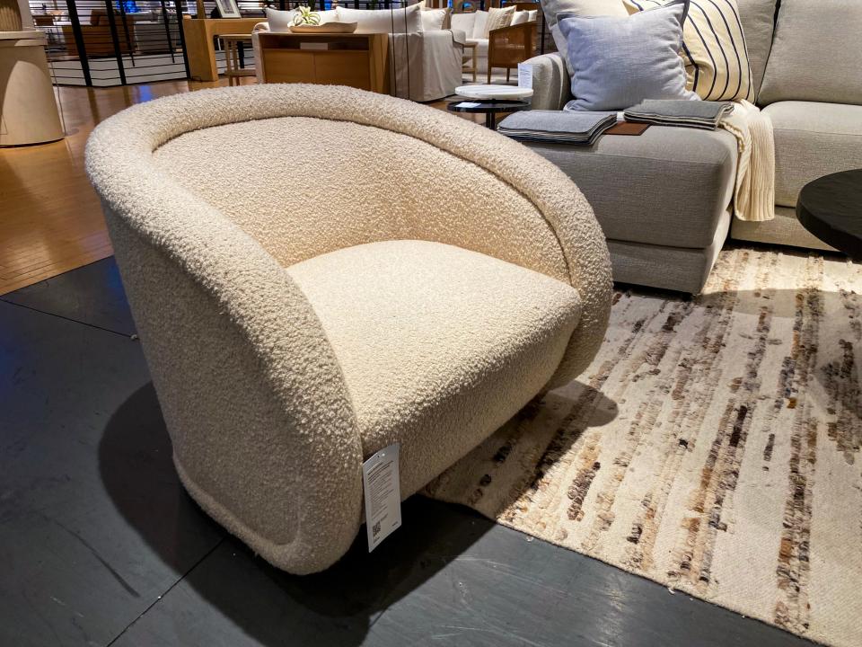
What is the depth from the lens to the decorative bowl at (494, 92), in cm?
221.7
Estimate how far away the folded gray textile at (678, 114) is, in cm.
194.2
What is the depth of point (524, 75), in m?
2.223
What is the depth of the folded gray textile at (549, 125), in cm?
188.7
